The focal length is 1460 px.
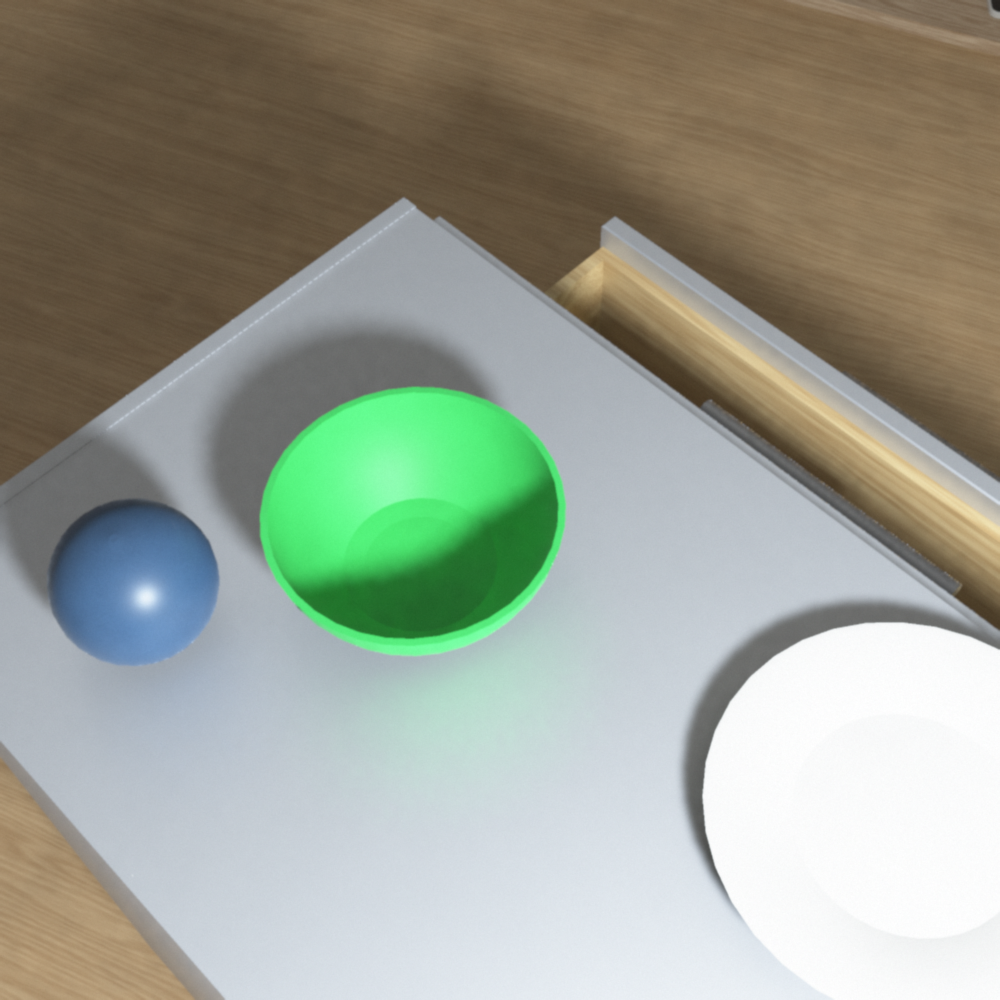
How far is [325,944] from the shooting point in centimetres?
54.3

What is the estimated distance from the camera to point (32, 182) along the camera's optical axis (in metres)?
1.514

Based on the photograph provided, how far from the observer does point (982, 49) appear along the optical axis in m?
1.588

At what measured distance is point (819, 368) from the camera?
0.831 m

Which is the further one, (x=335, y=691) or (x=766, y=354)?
(x=766, y=354)

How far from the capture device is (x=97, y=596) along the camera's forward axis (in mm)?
557

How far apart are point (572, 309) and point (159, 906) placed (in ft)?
1.588

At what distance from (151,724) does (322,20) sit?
48.26 inches

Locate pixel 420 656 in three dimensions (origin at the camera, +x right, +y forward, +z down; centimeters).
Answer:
(-3.3, 60.7, 6.5)

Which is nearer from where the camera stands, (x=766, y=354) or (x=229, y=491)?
(x=229, y=491)

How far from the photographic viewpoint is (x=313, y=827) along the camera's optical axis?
56.8 cm

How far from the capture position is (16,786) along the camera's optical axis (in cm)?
115.3

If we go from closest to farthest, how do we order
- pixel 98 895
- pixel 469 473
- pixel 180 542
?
pixel 180 542 < pixel 469 473 < pixel 98 895

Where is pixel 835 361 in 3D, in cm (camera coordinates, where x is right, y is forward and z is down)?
(31.4, 136.5, -13.0)

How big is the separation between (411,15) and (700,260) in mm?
477

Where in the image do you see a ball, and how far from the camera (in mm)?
[133,582], 557 mm

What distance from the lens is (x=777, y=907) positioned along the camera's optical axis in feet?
1.753

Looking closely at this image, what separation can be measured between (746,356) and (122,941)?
24.99 inches
